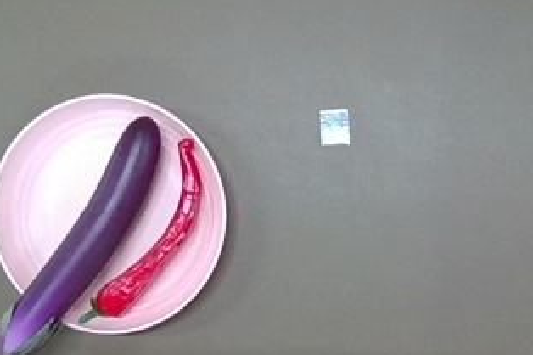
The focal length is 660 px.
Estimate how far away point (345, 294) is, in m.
0.57
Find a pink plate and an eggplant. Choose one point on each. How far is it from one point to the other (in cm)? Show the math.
Pink plate: at (53, 165), depth ≈ 56.0 cm
Eggplant: at (31, 321), depth ≈ 51.3 cm
Offset across the image ≈ 12.9 cm
Depth offset = 56.0 - 51.3 = 4.7 cm
Straight-line distance = √(offset across the image² + depth offset²) = √(12.9² + 4.7²) = 13.7 cm
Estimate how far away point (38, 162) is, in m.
0.56
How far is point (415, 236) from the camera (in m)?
0.56
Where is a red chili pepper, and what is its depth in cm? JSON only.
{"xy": [117, 296], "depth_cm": 54.2}
